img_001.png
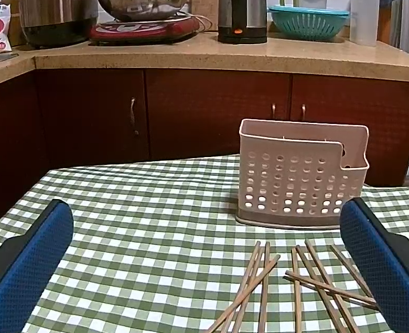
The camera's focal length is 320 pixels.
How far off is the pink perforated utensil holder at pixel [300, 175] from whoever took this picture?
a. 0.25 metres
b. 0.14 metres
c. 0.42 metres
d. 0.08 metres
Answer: c
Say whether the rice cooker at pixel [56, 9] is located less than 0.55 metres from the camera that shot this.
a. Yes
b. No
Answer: b
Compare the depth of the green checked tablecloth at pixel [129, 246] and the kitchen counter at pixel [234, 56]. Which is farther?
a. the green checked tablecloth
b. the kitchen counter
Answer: b
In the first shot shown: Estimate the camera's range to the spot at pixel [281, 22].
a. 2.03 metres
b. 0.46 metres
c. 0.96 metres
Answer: c
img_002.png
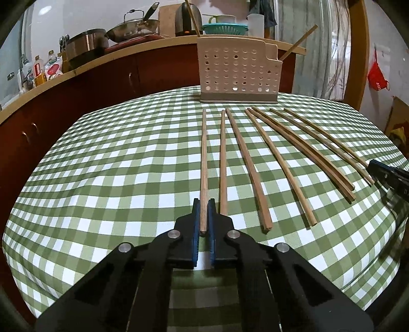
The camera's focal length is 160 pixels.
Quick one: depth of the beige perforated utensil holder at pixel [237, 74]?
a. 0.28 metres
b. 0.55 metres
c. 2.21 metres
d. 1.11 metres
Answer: a
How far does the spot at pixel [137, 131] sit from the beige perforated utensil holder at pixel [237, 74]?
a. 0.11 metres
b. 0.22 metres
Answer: b
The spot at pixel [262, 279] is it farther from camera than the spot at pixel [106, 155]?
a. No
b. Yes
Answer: a
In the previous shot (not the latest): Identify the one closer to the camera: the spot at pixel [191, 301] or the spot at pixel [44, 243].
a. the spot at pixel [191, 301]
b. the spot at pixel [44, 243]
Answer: b
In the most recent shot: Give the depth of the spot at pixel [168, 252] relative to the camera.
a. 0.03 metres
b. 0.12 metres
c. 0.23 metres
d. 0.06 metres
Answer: d
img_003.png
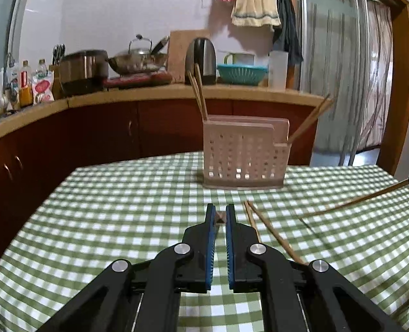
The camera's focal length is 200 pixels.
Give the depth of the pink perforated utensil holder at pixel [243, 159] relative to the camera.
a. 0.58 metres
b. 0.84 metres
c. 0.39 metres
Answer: c
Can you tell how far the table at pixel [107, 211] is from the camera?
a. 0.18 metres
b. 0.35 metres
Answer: b
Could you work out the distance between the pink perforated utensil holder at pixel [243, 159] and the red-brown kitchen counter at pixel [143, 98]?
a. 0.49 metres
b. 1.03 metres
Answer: a
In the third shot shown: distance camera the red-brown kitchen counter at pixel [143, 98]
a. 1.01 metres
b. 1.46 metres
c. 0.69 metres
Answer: c
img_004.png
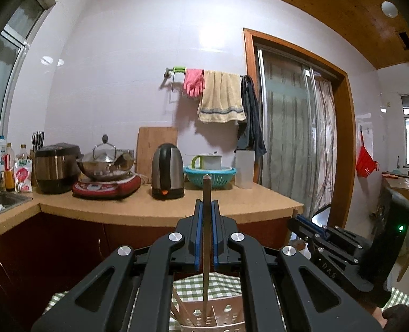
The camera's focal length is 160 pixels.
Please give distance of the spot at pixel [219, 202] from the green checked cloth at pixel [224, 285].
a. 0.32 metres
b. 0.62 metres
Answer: a
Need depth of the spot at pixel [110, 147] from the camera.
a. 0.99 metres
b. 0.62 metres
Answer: b
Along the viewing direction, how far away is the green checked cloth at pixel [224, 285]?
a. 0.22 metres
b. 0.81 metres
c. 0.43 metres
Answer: c
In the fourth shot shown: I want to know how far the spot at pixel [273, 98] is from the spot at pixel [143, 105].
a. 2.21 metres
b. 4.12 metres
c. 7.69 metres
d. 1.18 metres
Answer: d
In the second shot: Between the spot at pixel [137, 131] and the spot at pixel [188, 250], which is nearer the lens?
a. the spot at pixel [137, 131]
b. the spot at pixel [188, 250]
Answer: b
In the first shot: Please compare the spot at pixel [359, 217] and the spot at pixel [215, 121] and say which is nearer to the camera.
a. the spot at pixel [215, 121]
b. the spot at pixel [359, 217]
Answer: b
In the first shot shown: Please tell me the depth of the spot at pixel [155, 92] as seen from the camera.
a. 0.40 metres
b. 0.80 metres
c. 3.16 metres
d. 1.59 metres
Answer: b
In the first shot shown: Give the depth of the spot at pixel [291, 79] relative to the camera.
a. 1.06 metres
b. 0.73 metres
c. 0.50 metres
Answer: b
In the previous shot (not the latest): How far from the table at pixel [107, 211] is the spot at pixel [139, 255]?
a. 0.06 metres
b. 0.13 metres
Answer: b
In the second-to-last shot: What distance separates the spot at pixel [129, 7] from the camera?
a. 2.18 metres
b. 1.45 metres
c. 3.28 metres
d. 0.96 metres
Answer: d
